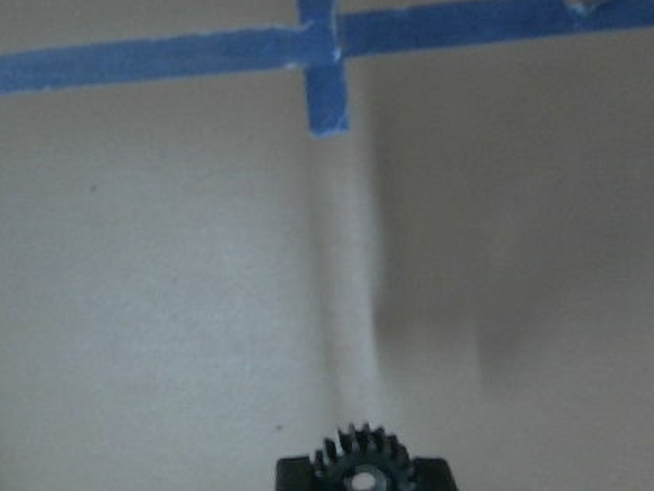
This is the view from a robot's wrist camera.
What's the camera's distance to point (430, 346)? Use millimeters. 187 mm
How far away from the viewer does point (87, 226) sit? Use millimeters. 190 mm
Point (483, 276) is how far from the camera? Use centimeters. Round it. 18 cm
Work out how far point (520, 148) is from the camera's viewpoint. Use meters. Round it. 0.17 m
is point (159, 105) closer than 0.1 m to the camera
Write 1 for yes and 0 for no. 0
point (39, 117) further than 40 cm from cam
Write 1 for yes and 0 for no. 0
